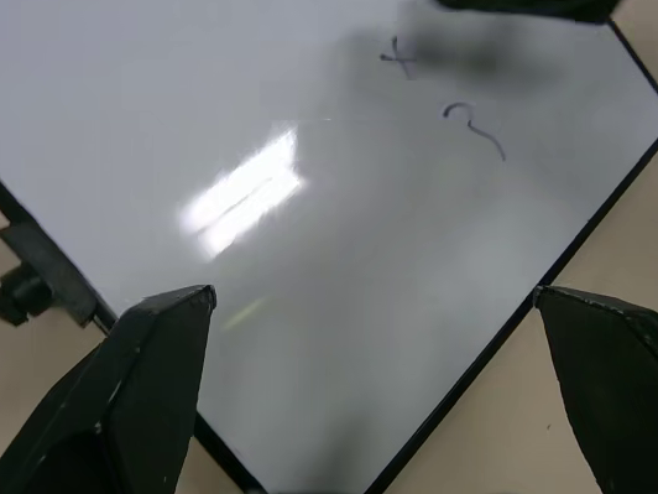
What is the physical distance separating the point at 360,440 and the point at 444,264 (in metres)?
0.073

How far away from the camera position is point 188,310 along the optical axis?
0.295 ft

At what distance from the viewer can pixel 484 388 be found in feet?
0.562

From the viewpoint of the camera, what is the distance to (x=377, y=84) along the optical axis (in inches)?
7.69

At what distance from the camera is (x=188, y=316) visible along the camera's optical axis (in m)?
0.090

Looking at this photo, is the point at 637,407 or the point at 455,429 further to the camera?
the point at 455,429

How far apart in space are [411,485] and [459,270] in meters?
0.080

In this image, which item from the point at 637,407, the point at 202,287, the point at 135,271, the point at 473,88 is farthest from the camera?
the point at 473,88

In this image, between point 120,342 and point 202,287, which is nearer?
point 120,342

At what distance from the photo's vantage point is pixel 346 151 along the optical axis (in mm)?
184

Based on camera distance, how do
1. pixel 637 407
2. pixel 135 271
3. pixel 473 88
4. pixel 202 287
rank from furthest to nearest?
1. pixel 473 88
2. pixel 135 271
3. pixel 202 287
4. pixel 637 407

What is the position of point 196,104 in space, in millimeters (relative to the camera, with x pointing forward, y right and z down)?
(167, -45, -48)

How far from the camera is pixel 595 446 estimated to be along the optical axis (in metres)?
0.079

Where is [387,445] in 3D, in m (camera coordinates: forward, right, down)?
(0.162, 0.020, 0.067)

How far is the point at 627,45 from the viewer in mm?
260

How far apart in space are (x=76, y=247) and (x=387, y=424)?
11.3 cm

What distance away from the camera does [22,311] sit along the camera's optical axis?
13.3 centimetres

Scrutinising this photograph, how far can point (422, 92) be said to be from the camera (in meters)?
0.202

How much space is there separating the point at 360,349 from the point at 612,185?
0.154 meters

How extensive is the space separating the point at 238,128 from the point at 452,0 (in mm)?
82

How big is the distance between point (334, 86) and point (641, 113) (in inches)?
6.66

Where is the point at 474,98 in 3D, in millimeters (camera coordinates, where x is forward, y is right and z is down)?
(210, 63, -64)
